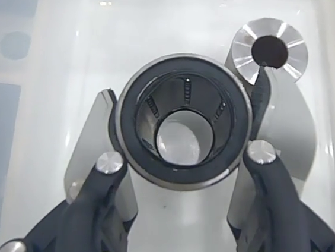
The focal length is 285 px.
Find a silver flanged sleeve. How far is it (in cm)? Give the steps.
Location: (270, 53)
Edge pixels: (229, 54), (306, 46)
Size in pixels = √((306 − 229)² + (54 − 46)²) = 77 px
Real size ≈ 3.9 cm
Distance from the camera = focal length × real size / size in pixels = 285 × 3.9 / 77 = 14.4 cm
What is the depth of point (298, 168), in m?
0.096
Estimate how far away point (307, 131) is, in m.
0.100
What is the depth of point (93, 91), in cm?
18.6
